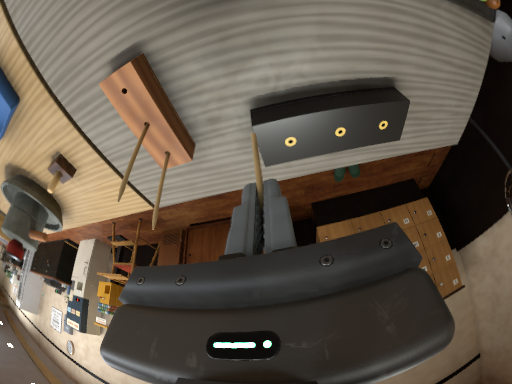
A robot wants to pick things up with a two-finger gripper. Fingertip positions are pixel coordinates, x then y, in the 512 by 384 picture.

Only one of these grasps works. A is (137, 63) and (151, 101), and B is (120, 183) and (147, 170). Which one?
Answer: B

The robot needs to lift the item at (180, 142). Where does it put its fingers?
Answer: [[117, 174], [135, 166]]

